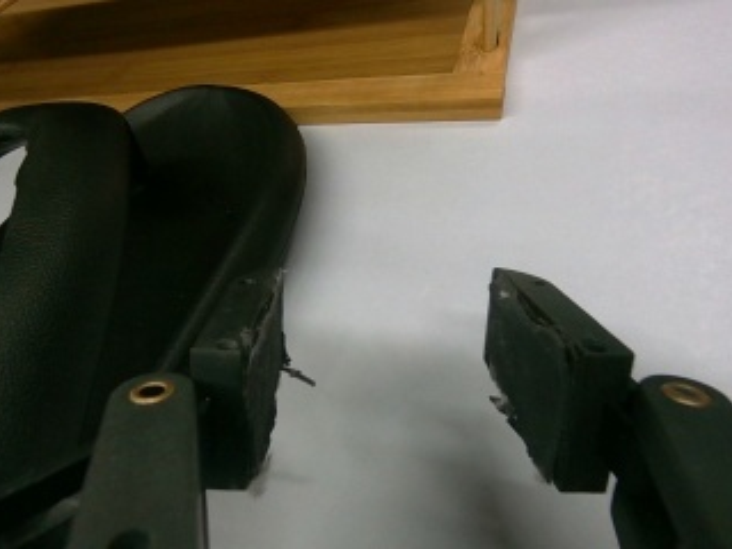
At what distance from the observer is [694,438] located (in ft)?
0.190

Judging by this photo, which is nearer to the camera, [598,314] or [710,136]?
[598,314]

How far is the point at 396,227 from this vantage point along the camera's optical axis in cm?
16.7

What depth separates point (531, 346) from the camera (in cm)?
8.1

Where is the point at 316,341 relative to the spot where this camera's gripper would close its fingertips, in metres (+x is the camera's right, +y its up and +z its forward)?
(-0.018, -0.013, 0.032)

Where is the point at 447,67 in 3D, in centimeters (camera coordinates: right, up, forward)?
(3.5, 8.9, 21.5)

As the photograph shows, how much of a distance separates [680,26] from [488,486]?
207 mm

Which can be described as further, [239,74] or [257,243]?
[239,74]

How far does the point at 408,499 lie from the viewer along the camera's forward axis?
112mm

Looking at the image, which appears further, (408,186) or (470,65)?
(470,65)

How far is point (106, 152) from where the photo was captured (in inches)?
5.26

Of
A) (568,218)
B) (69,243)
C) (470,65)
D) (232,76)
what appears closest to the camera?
(69,243)

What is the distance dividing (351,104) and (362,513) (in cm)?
15.7

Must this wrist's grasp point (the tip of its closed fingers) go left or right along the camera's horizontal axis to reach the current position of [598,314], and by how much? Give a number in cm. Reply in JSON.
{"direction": "right", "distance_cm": 5.7}

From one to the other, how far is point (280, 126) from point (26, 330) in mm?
118

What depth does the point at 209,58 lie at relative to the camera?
10.75 inches

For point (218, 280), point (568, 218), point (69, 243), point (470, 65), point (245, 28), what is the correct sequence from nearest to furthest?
point (69, 243) < point (218, 280) < point (568, 218) < point (470, 65) < point (245, 28)

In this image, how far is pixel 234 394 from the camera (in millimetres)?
69

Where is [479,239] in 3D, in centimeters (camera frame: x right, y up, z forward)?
(3.5, 1.1, 15.8)

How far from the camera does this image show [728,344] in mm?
122

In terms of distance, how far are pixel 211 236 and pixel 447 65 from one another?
5.12 inches

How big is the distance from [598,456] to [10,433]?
3.95 inches

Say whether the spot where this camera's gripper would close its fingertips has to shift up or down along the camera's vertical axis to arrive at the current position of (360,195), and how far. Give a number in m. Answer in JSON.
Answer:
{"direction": "up", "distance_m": 0.035}

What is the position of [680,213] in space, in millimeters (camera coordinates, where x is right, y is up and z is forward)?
(92, 18, 149)

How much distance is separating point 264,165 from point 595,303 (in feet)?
0.370

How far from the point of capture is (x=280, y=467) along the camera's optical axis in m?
0.122

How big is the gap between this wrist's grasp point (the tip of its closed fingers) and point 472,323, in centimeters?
3.7
